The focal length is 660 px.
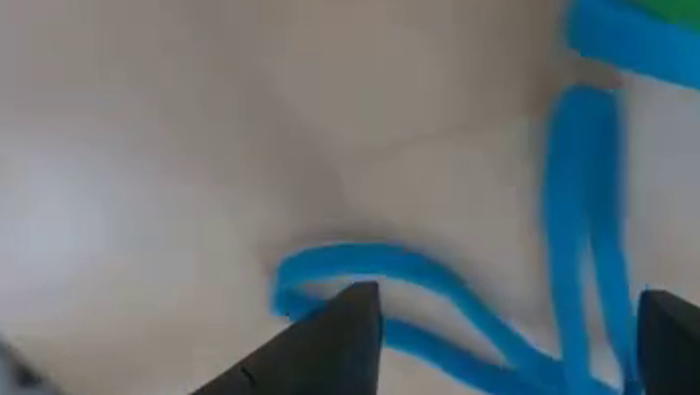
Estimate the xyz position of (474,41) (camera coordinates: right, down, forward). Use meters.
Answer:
(0.019, -0.023, 0.097)

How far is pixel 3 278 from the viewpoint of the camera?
0.140 metres

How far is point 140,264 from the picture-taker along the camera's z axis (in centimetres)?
13.3

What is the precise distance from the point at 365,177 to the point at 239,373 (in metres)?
0.048

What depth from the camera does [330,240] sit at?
124mm

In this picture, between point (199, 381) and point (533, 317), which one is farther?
point (199, 381)

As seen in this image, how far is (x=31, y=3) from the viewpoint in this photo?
103 millimetres

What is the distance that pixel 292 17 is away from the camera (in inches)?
3.88

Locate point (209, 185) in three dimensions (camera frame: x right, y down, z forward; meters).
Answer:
(-0.024, -0.002, 0.119)

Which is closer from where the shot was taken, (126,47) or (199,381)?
(126,47)

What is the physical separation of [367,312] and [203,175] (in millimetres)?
42

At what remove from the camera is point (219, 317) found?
0.140 meters

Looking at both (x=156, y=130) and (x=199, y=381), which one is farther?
(x=199, y=381)

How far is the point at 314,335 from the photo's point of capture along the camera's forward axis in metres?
0.083

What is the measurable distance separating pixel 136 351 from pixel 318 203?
60 millimetres

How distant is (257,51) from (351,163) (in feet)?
0.078

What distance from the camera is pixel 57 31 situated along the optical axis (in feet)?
0.344
